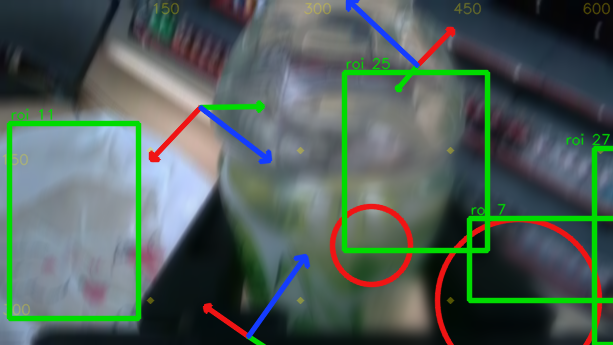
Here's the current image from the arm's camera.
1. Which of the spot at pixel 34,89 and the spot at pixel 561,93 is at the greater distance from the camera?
The spot at pixel 561,93.
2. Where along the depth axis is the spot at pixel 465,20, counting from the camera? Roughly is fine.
About 1.94 m.
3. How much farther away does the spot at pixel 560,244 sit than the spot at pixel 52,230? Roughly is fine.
About 1.25 m.
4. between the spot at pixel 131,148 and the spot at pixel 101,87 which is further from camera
The spot at pixel 101,87.
